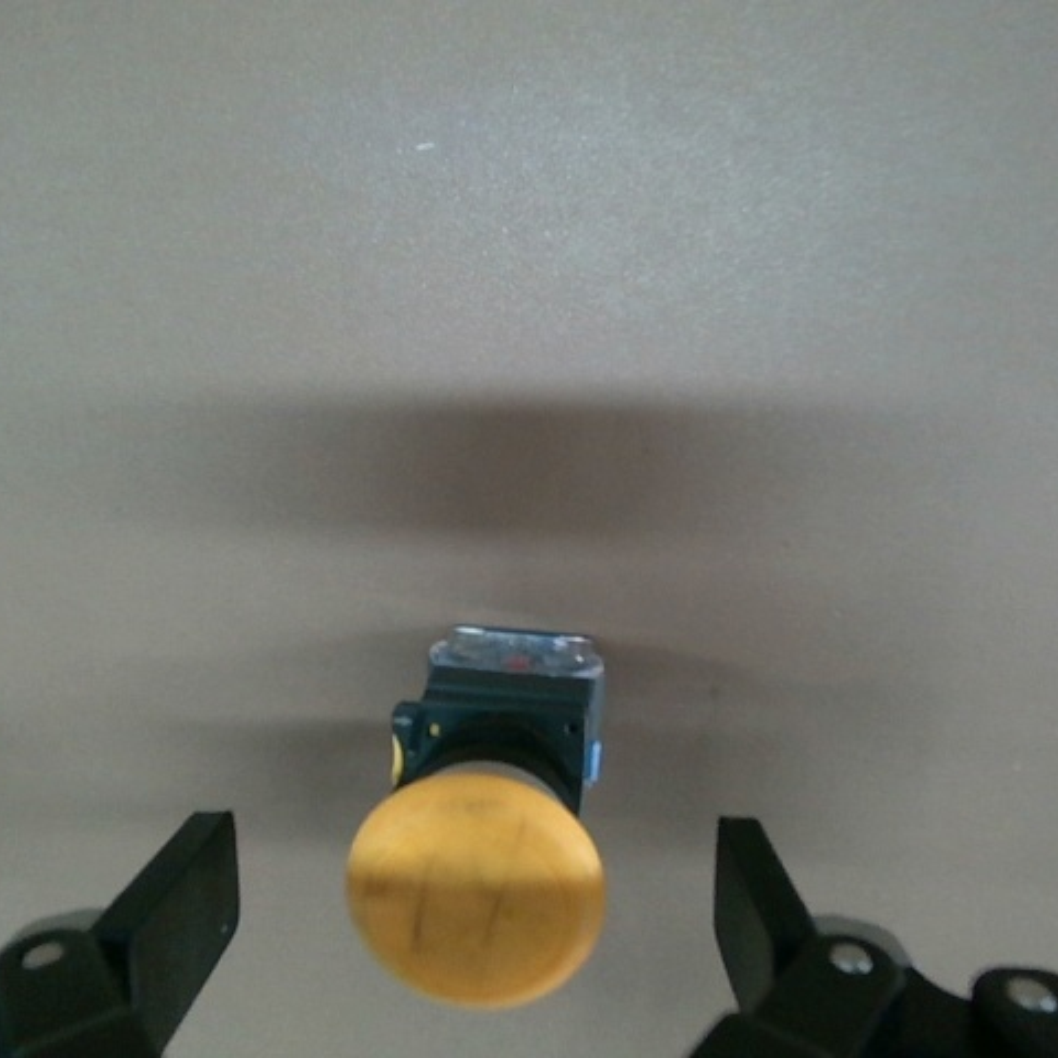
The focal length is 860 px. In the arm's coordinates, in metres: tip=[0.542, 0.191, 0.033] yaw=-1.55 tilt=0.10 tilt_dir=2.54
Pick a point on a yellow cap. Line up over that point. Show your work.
Yellow cap: pixel (474, 882)
Where the gripper would land: (484, 842)
Offset right in the picture ≈ 0.003 m
Offset up in the picture ≈ 0.018 m, ignoring height (the point only appears below the landing spot because of the viewpoint)
Picture right, in the arm's axes = (cos(yaw), sin(yaw)) = (cos(-1.55), sin(-1.55)) = (0.021, -1.000)
Picture up, in the arm's axes = (-sin(yaw), cos(yaw)) = (1.000, 0.021)
Move = offset right × picture right + offset up × picture up = 0.003 × (0.021, -1.000) + 0.018 × (1.000, 0.021) = (0.018, -0.003) m
New position = tip + move = (0.542, 0.191) + (0.018, -0.003) = (0.560, 0.188) m
Distance to move = √(0.018² + (-0.003)²) = 0.018 m
Lined up before moving (within 0.02 m)? 0.018 < 0.02, so yes
